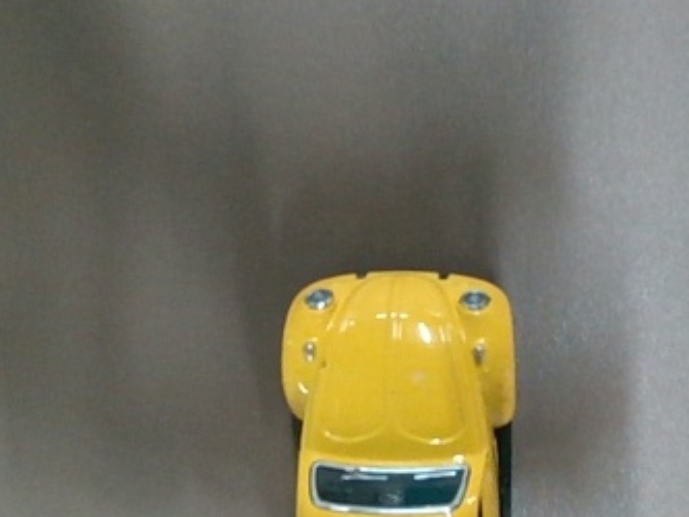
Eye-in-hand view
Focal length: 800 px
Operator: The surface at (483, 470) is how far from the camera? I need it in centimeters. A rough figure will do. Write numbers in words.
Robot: Fourteen centimetres
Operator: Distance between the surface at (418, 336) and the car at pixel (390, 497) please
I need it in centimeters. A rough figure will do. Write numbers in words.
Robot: Three centimetres
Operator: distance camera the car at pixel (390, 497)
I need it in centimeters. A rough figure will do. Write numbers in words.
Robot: Fourteen centimetres
